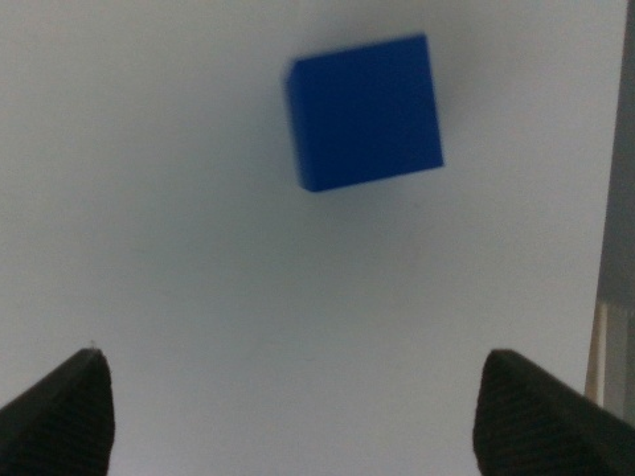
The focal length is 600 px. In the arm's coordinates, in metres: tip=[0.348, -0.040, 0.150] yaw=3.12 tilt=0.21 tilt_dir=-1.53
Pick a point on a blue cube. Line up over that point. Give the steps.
Blue cube: at (360, 90)
Spot straight below the gripper: (282, 259)
Gap right in the picture ≈ 0.024 m
Gap up in the picture ≈ 0.069 m
Picture right, in the arm's axes = (cos(yaw), sin(yaw)) = (cos(3.12), sin(3.12)) = (-1.000, 0.022)
Picture up, in the arm's axes = (-sin(yaw), cos(yaw)) = (-0.022, -1.000)
Move = gap right · picture right + gap up · picture up = 0.024 · (-1.000, 0.022) + 0.069 · (-0.022, -1.000) = (-0.026, -0.068) m
New position = tip + move = (0.348, -0.040) + (-0.026, -0.068) = (0.322, -0.108) m
Length of the move = √((-0.026)² + (-0.068)²) = 0.073 m
Lined up already (within 0.02 m)? 0.073 ≥ 0.02, so no
